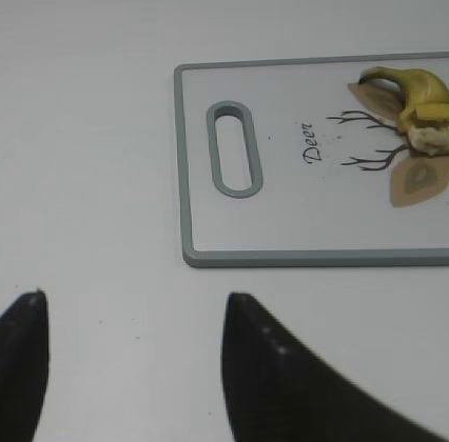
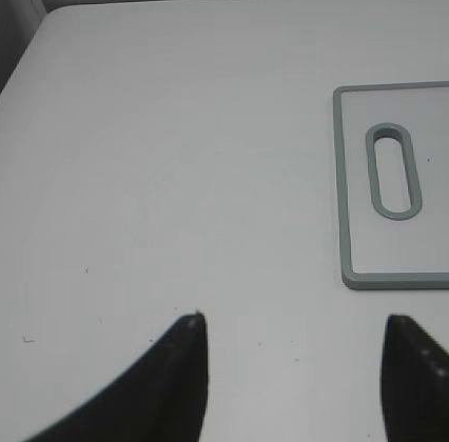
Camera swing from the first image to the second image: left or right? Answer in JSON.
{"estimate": "left"}
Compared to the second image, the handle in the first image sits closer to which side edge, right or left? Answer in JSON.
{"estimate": "left"}
